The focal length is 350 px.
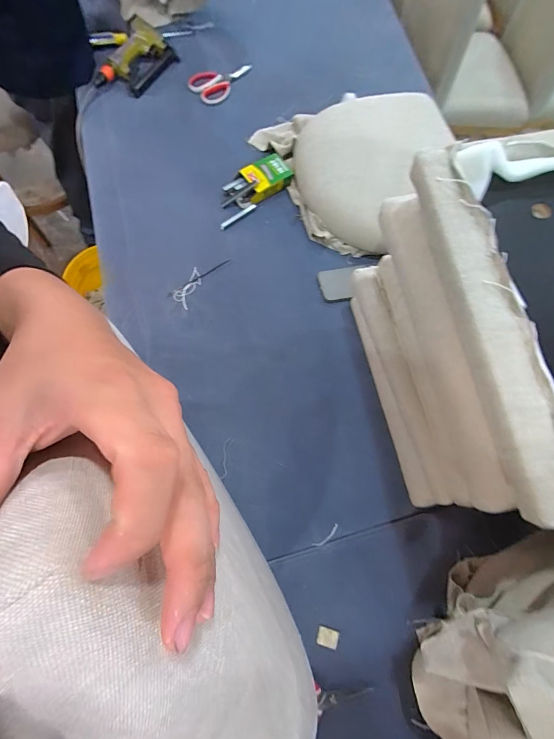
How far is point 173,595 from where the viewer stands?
0.125 metres

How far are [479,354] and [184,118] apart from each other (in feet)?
3.113

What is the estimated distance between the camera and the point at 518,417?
1.150 ft

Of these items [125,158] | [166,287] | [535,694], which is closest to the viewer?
[535,694]

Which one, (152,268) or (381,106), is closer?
(152,268)

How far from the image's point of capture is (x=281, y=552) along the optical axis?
25.18 inches

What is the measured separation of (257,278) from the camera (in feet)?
2.547

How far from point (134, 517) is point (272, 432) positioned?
1.899 ft

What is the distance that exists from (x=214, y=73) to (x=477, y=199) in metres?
0.875

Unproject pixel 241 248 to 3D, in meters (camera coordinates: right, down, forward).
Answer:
(-0.083, -0.281, 0.799)

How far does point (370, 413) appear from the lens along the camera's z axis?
715mm

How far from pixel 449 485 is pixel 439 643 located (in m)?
0.211

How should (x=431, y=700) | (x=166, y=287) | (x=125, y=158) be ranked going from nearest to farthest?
(x=431, y=700) < (x=166, y=287) < (x=125, y=158)

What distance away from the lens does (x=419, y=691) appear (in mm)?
530

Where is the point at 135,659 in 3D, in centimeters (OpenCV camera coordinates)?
(-5.3, 10.9, 13.0)

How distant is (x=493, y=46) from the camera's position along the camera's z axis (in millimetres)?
1357

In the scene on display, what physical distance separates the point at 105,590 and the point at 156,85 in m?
1.153

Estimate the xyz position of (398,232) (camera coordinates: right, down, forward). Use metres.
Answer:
(0.178, -0.201, 0.507)

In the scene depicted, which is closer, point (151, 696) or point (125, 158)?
point (151, 696)

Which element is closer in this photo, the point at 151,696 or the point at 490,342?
the point at 151,696

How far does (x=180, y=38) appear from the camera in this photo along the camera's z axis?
3.139ft

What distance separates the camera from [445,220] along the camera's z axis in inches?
16.28

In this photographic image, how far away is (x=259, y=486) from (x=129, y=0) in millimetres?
1364
